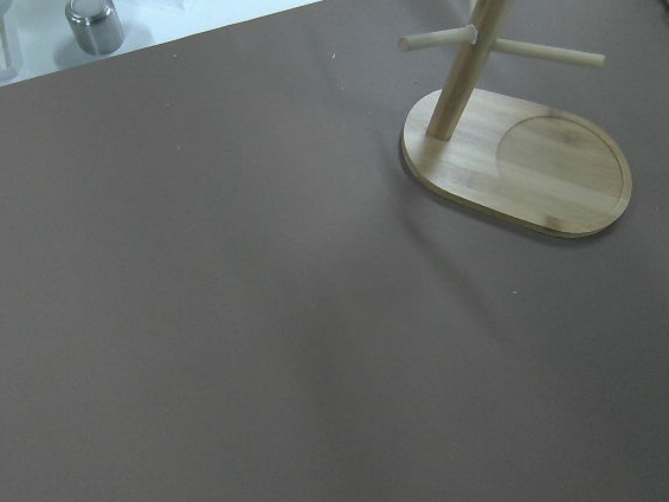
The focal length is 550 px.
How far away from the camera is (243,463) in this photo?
0.399 m

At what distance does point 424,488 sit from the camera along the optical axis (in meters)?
0.404

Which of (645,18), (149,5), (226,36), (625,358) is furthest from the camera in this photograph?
(149,5)

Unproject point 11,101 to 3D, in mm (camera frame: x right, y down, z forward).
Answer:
(-306, -142, 513)

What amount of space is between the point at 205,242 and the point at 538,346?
0.955ft

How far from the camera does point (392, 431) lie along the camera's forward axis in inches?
16.47

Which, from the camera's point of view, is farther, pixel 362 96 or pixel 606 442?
pixel 362 96

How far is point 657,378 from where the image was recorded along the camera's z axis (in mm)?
455

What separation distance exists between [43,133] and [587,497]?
1.802ft

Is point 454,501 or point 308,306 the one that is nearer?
point 454,501

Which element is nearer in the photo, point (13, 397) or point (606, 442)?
point (13, 397)

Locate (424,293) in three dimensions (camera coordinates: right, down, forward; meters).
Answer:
(0.076, 0.036, 0.468)

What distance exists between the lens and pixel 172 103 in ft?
1.730

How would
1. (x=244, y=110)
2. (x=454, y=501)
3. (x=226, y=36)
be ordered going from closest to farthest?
(x=454, y=501) < (x=244, y=110) < (x=226, y=36)

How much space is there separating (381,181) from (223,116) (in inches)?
6.47

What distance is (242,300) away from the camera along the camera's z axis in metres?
0.451

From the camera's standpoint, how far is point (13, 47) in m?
0.656

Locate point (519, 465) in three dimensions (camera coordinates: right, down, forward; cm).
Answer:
(13.8, 16.1, 41.6)

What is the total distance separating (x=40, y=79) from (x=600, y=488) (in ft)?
1.979

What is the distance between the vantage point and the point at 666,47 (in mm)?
614

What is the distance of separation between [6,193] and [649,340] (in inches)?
22.21

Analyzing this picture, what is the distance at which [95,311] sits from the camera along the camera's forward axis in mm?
436

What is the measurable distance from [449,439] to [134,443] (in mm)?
234
